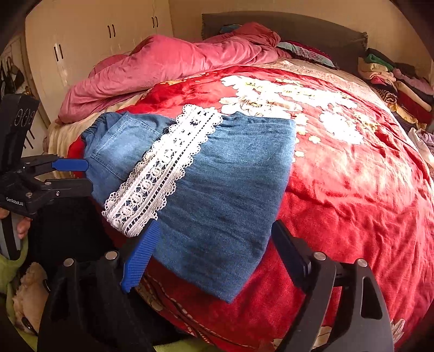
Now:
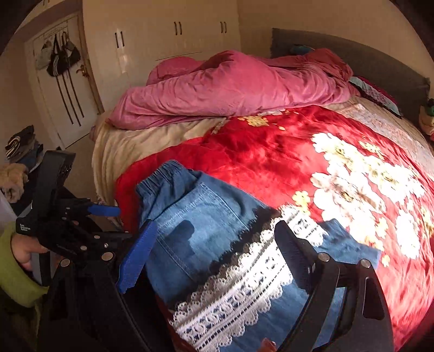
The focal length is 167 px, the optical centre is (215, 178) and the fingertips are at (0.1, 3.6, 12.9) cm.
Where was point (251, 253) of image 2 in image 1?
[161, 139]
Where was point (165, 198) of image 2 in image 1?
[101, 133]
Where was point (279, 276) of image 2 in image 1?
[188, 150]
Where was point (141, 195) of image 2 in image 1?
[85, 137]
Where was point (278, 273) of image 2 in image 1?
[186, 148]
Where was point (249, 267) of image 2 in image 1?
[160, 146]
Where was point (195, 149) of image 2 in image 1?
[126, 109]
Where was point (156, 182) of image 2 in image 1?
[94, 126]
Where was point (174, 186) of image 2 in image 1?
[107, 124]
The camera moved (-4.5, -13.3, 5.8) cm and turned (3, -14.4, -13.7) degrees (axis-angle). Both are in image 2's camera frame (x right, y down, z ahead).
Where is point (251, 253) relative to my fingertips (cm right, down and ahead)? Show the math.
Match in image 1: (161, 139)
Lens distortion: too large to triangulate
Estimated depth ≈ 16.8 cm
Right of the camera ≈ 4.0 cm
Down from the camera ≈ 8.4 cm
From the fingertips = (right, down, depth) - fingertips = (4.0, 8.4, 16.8) - (0.1, 3.6, 12.9) = (3.9, 4.8, 3.9) cm
If I closed now, would that point be between the fingertips? no
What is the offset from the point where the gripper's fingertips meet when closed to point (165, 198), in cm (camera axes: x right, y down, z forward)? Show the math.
Match in image 1: (101, 133)
Lens distortion: too large to triangulate
Estimated depth ≈ 22.5 cm
Right of the camera ≈ -7.1 cm
Down from the camera ≈ 2.8 cm
From the fingertips = (right, down, depth) - fingertips = (-7.1, 2.8, 22.5) - (0.1, 3.6, 12.9) = (-7.2, -0.8, 9.6) cm
If I closed now, would that point be between the fingertips? no
